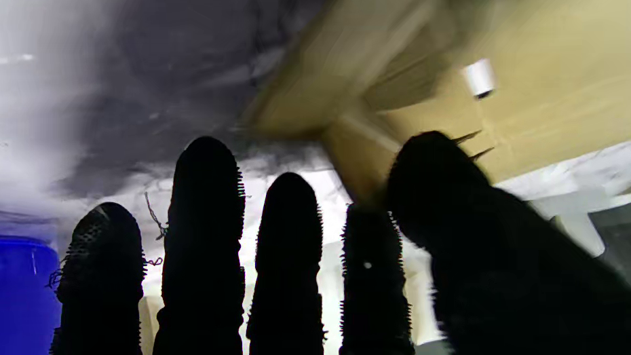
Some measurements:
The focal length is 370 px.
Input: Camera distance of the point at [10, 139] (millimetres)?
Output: roughly 78 mm
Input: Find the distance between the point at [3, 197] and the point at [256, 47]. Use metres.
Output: roughly 0.095 m
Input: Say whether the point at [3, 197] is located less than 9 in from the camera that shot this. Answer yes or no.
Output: yes
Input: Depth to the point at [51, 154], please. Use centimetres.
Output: roughly 9.0 cm
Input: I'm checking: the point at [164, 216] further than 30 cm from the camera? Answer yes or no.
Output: no
